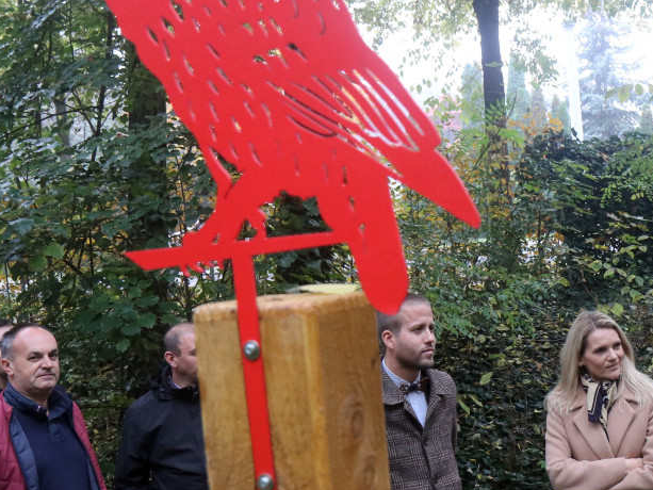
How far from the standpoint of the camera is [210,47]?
63.0 inches

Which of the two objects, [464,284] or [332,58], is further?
[464,284]

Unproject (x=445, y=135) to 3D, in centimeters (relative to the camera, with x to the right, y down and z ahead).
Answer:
(124, -113, 857)

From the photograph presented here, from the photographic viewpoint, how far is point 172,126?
198 inches

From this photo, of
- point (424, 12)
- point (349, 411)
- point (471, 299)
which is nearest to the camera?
point (349, 411)

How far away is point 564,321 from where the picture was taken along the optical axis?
749cm

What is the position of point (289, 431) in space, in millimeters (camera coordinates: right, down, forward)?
(-57, 299, 1353)

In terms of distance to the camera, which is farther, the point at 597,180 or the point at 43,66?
the point at 597,180

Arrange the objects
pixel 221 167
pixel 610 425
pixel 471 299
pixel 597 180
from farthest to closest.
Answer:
pixel 597 180
pixel 471 299
pixel 610 425
pixel 221 167

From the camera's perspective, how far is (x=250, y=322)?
1.39 m

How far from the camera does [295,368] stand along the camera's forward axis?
53.2 inches

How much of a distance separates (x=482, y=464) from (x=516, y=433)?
1.26 feet

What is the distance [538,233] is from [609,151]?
3.21 metres

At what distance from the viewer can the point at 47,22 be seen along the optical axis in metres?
5.47

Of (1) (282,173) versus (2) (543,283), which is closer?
(1) (282,173)

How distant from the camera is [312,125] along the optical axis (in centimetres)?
153

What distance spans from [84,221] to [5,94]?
1080 millimetres

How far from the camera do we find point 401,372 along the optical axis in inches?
126

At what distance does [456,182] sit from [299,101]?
1.06ft

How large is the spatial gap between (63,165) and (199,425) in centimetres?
183

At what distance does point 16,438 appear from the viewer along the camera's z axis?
334 centimetres

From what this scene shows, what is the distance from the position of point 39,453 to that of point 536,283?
4.36m

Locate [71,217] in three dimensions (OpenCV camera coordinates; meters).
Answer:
(-1.45, -0.16, 5.01)
